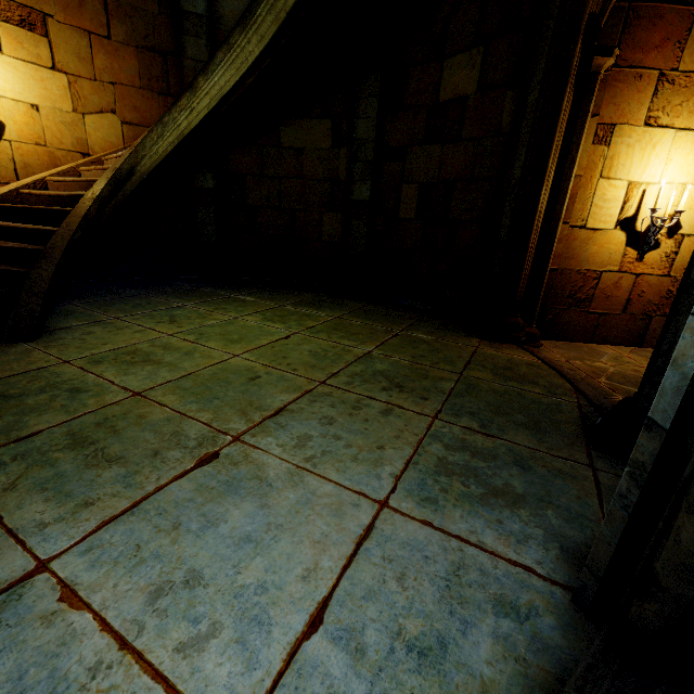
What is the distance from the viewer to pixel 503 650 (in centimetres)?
132

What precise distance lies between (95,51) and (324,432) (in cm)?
792

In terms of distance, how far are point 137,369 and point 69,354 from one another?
33.9 inches

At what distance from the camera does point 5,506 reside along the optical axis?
1.76 metres

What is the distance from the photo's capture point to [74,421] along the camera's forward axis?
2.49 metres

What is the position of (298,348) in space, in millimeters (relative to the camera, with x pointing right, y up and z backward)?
(-587, -20, -4219)

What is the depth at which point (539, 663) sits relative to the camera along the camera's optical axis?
129 centimetres

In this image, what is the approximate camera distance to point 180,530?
5.59 feet

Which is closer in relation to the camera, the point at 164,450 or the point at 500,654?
the point at 500,654

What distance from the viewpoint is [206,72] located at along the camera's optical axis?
188 inches

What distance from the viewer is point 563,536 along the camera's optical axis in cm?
185

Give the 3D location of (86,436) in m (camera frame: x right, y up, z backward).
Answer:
(-1.76, -0.60, -2.34)

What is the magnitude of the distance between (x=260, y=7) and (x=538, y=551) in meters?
6.53

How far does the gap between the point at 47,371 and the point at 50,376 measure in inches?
5.8

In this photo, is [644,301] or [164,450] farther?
[644,301]

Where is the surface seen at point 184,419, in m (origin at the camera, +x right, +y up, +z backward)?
(-1.22, -0.54, -2.62)

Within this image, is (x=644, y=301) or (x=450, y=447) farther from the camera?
(x=644, y=301)

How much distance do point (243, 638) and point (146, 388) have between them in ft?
7.54

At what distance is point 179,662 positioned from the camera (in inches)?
47.7

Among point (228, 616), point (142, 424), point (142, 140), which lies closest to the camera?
point (228, 616)

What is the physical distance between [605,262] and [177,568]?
6.31 metres

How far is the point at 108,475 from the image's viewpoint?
2.02 m

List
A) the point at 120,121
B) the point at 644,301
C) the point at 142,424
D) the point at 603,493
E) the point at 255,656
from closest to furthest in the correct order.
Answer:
the point at 255,656
the point at 603,493
the point at 142,424
the point at 644,301
the point at 120,121
